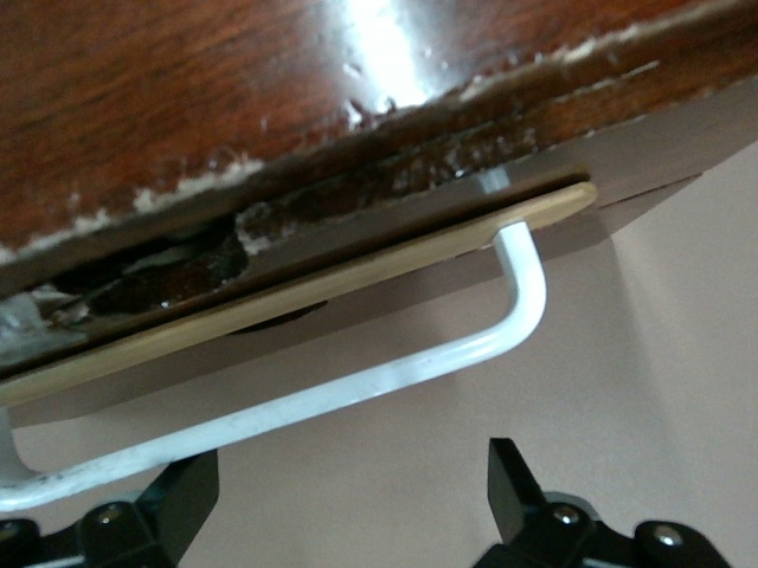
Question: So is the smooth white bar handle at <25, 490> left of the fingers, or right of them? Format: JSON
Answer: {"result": "left"}

